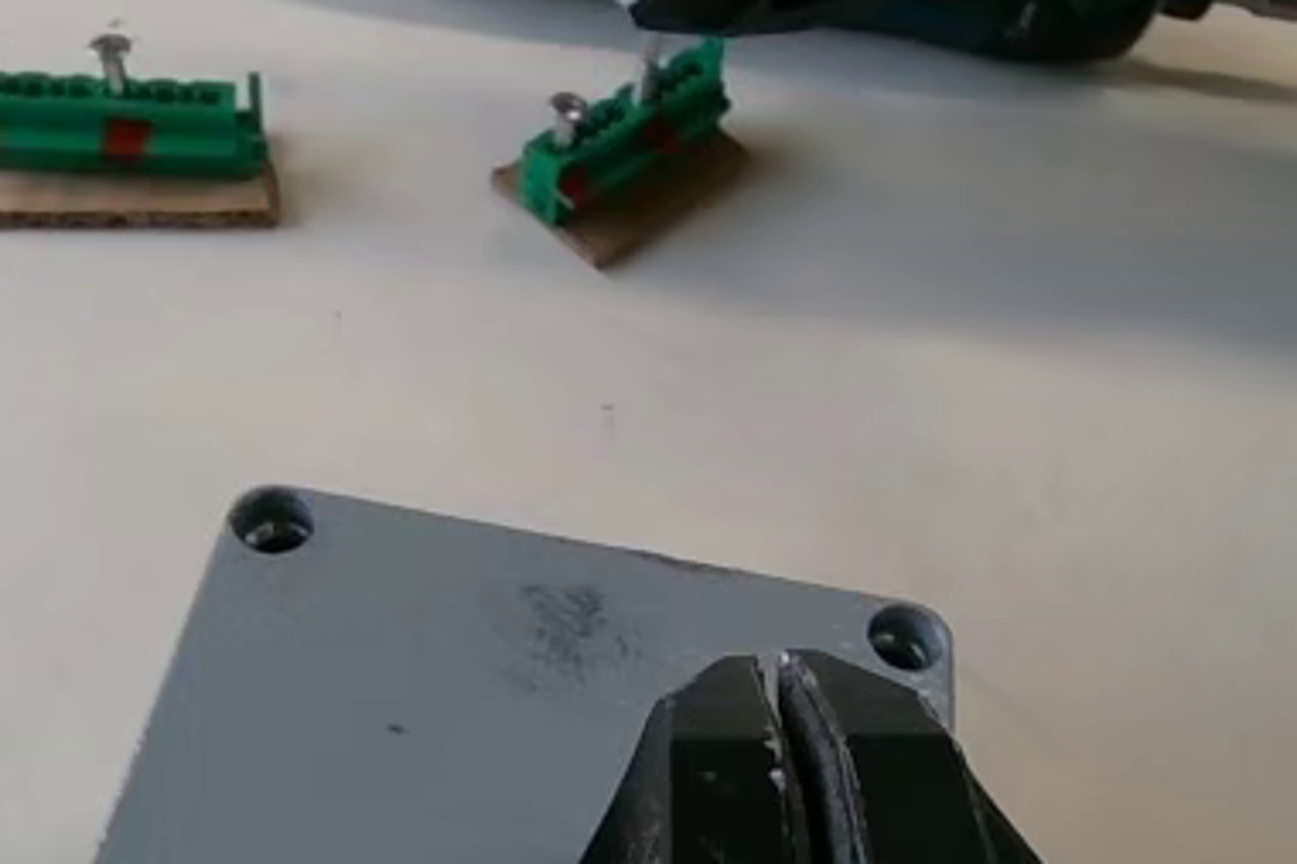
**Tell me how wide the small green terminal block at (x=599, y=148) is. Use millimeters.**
15 millimeters

